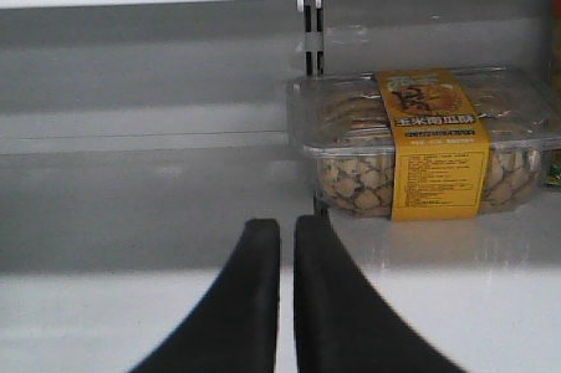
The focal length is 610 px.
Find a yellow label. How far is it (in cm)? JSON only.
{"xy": [442, 147], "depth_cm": 48.9}
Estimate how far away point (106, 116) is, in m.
0.672
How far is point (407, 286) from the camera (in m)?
0.472
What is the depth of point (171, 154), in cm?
67.5
